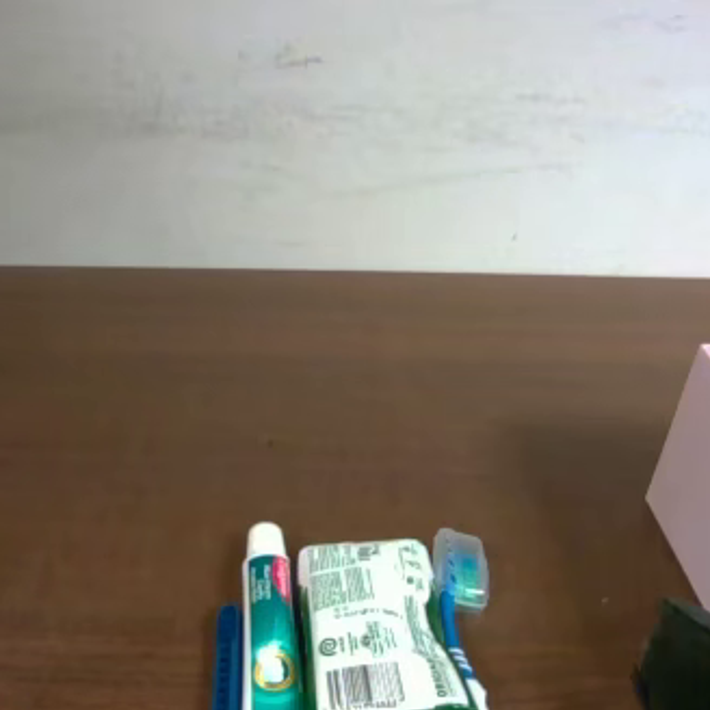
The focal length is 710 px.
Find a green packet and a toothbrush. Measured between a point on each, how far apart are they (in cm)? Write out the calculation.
Green packet: pixel (390, 706), depth: about 23.5 cm
Toothbrush: pixel (459, 553), depth: about 32.0 cm
Difference in the image plane: about 5.2 cm
Depth difference = 32.0 - 23.5 = 8.5 cm
Total distance = sqrt(difference in the image plane^2 + depth difference^2) = sqrt(5.2^2 + 8.5^2) = 10.0 cm
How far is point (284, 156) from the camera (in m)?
0.574
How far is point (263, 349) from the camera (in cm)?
50.5
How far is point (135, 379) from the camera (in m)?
0.469
